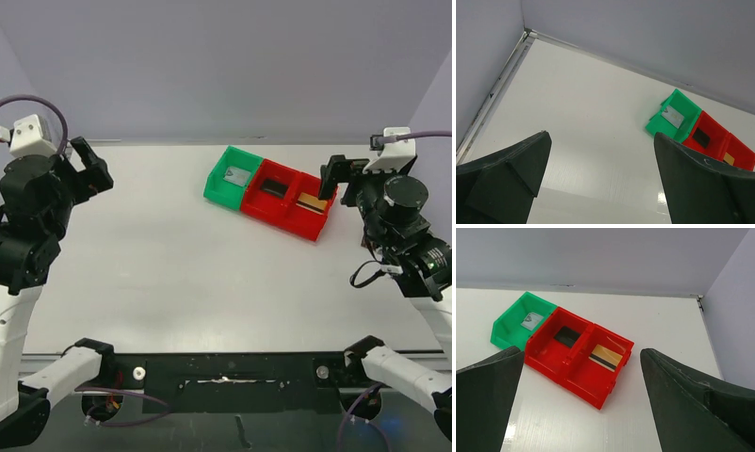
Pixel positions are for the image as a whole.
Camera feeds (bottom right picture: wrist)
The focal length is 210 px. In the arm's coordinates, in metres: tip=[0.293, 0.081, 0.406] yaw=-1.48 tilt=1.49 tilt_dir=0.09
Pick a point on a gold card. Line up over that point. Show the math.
Gold card: pixel (606, 356)
Where the gripper would land: (589, 435)
Error right in the image ≈ 0.049 m
Error up in the image ≈ 0.196 m
Image right, in the arm's axes = (cos(yaw), sin(yaw)) = (cos(-1.48), sin(-1.48)) = (0.091, -0.996)
Image up, in the arm's axes = (-sin(yaw), cos(yaw)) = (0.996, 0.091)
Move = error right × image right + error up × image up = 0.049 × (0.091, -0.996) + 0.196 × (0.996, 0.091) = (0.200, -0.031) m
Goal = tip + move = (0.293, 0.081) + (0.200, -0.031) = (0.493, 0.050) m
Length of the move = √(0.200² + (-0.031)²) = 0.202 m
Lined up before moving (within 0.02 m)? 0.202 ≥ 0.02, so no
